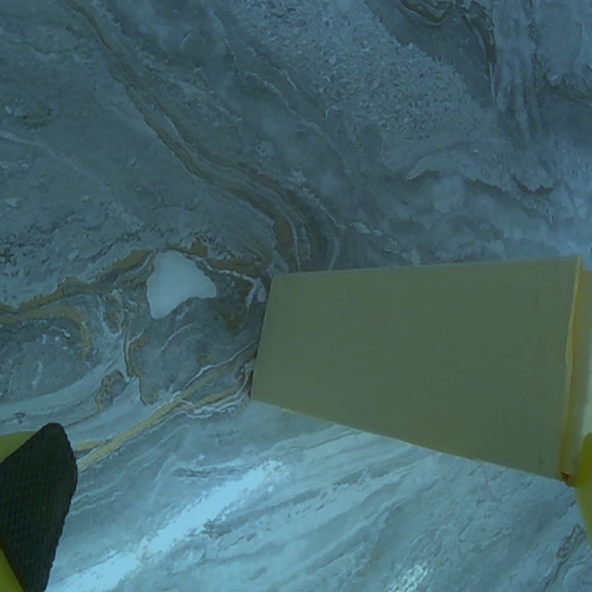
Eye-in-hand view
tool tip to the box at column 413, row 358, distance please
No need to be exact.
4 cm

